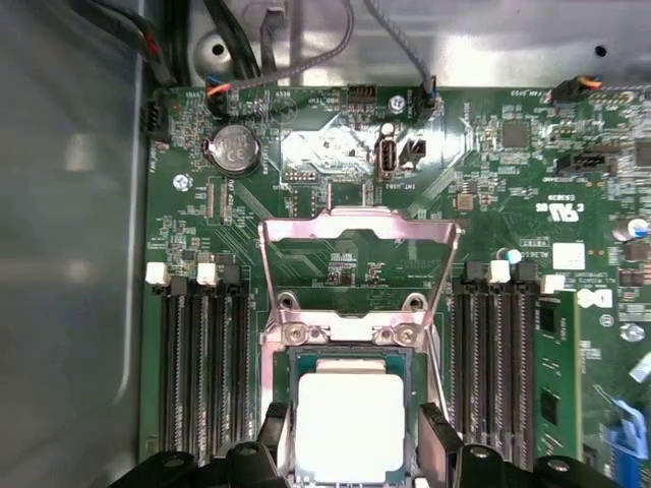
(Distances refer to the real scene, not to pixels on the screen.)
direct distance the point at (21, 393)–the point at (589, 257): 21.2 centimeters.
the point at (379, 233) to the point at (574, 310) straight line: 7.8 centimeters.
distance from camera to the point at (202, 229): 17.7 centimeters.
